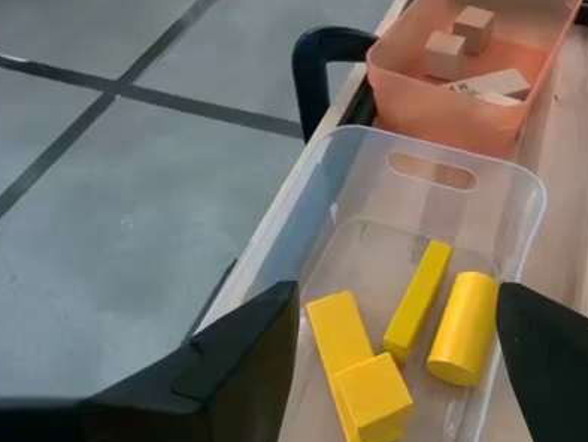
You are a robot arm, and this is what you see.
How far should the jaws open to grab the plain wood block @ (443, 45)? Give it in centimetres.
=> Approx. 3.5 cm.
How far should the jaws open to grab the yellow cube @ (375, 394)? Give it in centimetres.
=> Approx. 3.3 cm.
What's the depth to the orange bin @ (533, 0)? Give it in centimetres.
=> Approx. 44.8 cm.
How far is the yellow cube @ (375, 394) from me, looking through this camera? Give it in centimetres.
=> Approx. 24.4 cm.
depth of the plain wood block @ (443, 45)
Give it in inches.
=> Approx. 17.2 in.
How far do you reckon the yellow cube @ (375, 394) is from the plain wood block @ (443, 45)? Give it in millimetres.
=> Approx. 321 mm.
